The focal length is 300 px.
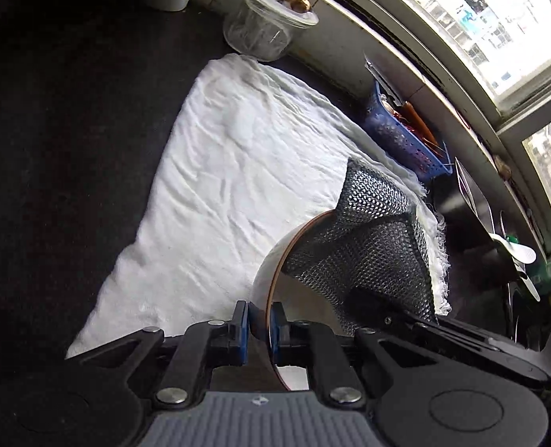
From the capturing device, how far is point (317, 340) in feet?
0.291

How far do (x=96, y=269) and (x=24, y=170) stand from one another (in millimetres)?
92

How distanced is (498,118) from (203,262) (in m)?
0.622

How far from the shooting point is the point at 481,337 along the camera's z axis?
0.118 metres

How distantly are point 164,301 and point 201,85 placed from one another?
0.203m

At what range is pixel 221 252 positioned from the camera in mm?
202

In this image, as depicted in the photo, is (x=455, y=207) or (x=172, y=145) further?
(x=455, y=207)

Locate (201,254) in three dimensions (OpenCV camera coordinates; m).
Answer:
(-0.050, 0.021, 0.193)

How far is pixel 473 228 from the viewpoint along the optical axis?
39.1 cm

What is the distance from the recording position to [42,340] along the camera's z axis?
116mm

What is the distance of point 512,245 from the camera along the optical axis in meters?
0.399

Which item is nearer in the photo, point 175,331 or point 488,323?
point 175,331

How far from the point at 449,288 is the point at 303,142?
0.927ft

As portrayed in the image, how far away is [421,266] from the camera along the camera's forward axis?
145 millimetres

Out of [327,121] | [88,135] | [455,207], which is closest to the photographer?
[88,135]

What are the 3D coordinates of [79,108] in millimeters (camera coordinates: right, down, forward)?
(-155, -94, 184)

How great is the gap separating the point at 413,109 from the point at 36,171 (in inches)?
19.41

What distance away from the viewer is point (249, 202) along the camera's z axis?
233 mm

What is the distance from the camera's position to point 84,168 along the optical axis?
0.171 meters

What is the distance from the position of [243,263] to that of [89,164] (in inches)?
5.24

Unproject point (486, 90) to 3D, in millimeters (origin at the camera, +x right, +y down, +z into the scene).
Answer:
(423, -268, 430)

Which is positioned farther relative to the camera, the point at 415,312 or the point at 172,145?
the point at 172,145

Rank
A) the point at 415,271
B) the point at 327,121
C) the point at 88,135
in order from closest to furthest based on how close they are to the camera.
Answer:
the point at 415,271 < the point at 88,135 < the point at 327,121
